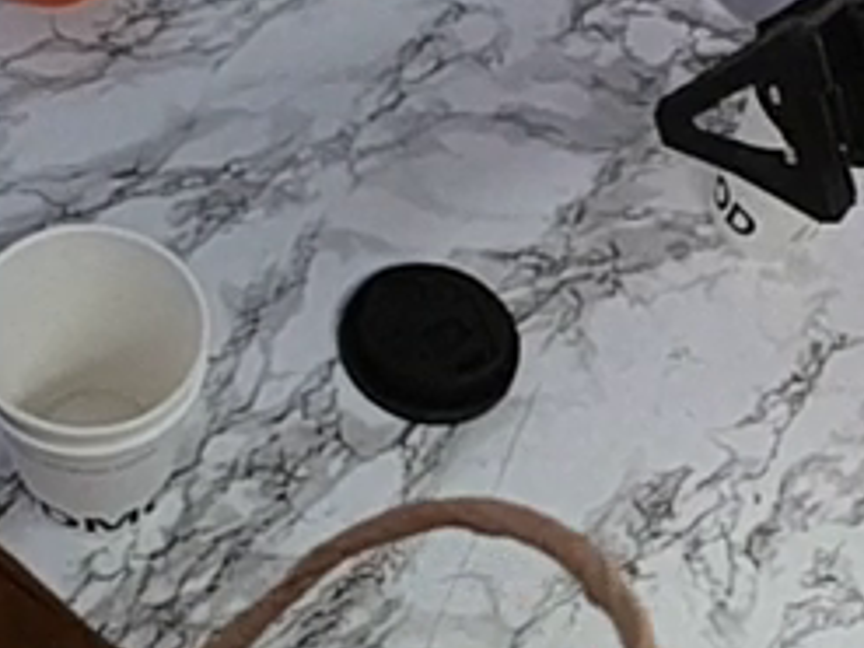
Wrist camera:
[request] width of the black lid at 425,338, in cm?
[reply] 8.6 cm
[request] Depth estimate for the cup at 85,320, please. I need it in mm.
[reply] 439 mm
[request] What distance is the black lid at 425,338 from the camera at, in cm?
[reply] 56.4 cm
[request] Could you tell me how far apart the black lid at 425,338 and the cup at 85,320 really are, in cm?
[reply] 18.0 cm
